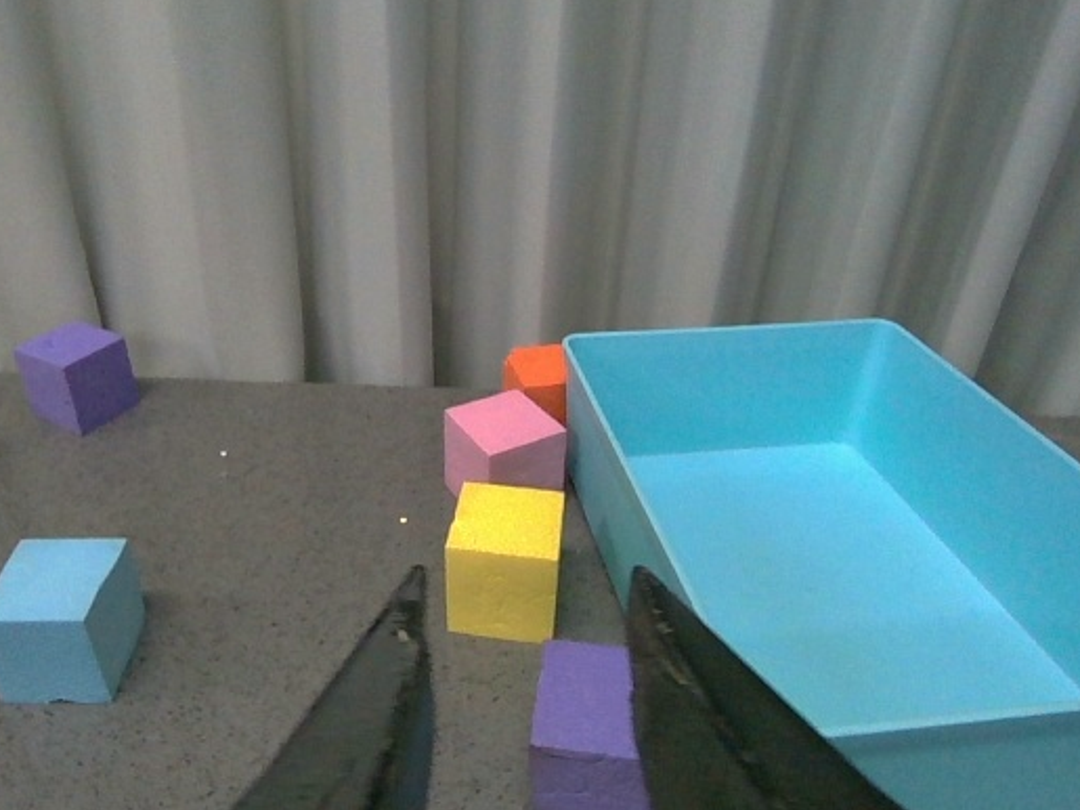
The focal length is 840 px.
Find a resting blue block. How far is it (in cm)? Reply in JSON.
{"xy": [59, 615], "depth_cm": 39.4}
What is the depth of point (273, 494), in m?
0.57
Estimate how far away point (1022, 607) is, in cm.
45.8
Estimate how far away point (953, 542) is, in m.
0.51
